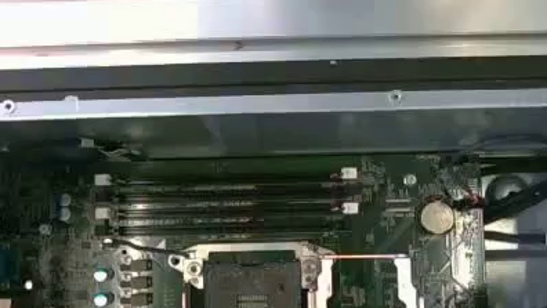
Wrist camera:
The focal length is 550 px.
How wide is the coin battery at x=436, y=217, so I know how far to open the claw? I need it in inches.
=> about 0.8 inches
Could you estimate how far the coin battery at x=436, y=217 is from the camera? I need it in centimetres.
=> about 33.2 centimetres
